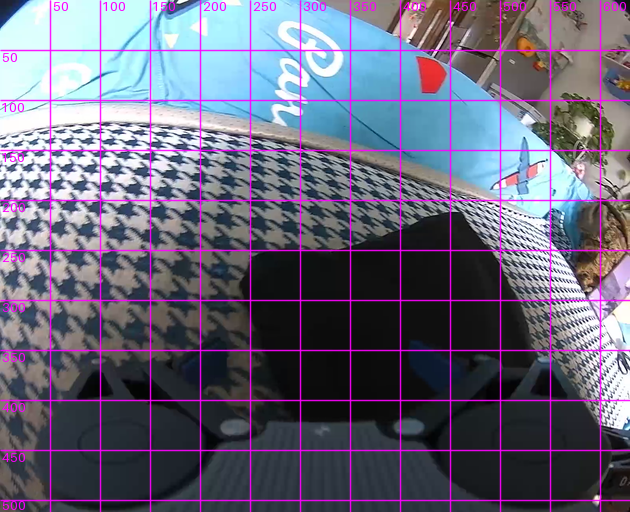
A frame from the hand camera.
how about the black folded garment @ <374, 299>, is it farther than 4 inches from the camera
yes
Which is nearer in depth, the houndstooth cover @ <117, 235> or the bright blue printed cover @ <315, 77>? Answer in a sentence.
The closer one is the houndstooth cover.
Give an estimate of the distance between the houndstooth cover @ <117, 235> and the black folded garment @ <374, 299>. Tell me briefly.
Around 6.7 inches, point to point.
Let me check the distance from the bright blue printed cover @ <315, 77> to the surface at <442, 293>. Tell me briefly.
Around 10.9 inches.
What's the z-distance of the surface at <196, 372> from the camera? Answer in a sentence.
I'd estimate 3.9 inches.
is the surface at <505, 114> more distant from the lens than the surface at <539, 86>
no
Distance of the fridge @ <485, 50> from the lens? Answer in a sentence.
I'd say 59.9 inches.
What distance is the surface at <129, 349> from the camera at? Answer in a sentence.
The depth is 5.0 inches.
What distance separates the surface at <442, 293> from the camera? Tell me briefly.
About 7.1 inches.
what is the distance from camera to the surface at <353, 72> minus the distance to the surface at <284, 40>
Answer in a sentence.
It's 1.8 inches deeper.
